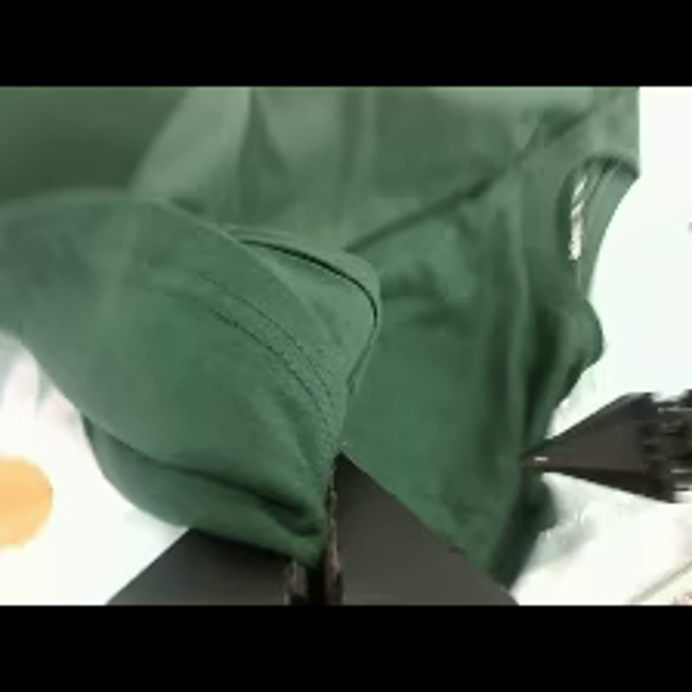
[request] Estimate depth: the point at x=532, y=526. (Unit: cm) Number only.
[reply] 47.8
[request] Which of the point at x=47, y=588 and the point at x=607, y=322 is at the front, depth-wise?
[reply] point at x=47, y=588
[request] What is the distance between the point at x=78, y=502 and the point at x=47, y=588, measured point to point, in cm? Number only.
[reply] 3.8
